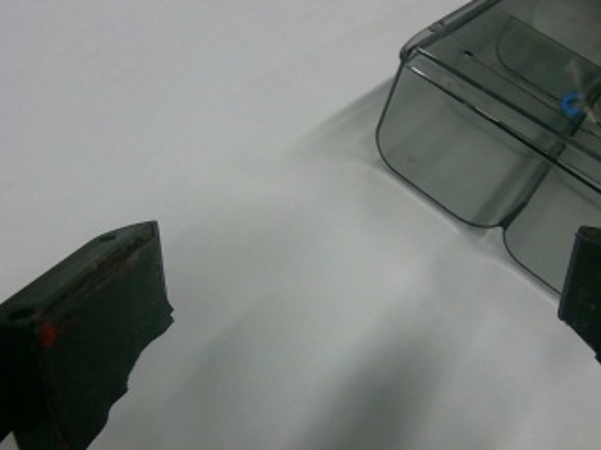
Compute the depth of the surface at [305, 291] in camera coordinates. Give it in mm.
roughly 134 mm
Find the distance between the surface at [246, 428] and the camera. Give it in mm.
roughly 109 mm
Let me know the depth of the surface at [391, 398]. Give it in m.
roughly 0.118 m
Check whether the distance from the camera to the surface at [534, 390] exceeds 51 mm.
yep
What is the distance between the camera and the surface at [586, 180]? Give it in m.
roughly 0.114 m
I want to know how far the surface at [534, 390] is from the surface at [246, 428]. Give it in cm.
roughly 9.0 cm
